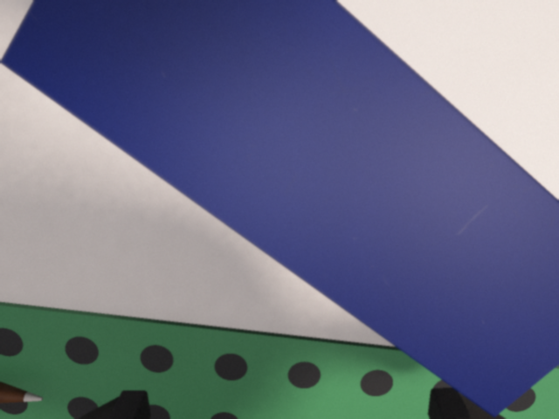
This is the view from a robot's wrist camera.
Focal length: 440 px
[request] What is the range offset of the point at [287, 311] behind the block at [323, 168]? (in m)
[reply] 0.052 m
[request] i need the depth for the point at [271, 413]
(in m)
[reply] 0.121 m
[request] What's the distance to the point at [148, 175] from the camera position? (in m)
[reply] 0.101 m
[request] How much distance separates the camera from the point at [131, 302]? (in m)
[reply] 0.112 m
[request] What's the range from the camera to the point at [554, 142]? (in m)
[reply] 0.097 m
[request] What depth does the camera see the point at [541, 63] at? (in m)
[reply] 0.092 m
